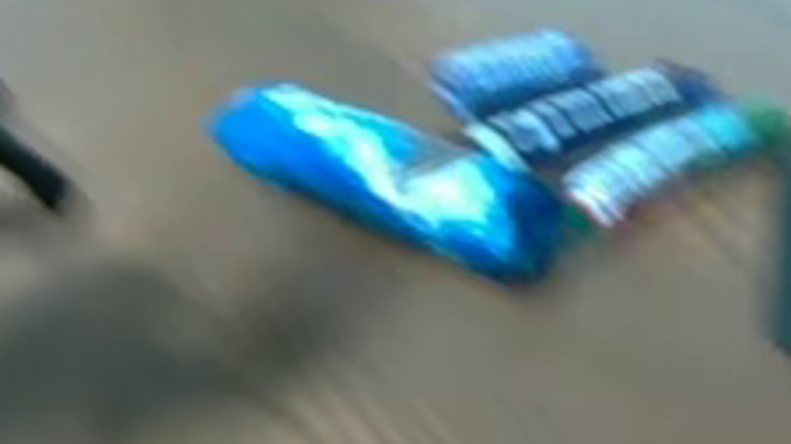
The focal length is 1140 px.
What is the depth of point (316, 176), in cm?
49.2
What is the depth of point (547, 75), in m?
0.573
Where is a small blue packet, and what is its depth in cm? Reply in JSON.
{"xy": [411, 183], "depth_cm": 45.4}
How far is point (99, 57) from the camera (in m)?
0.662
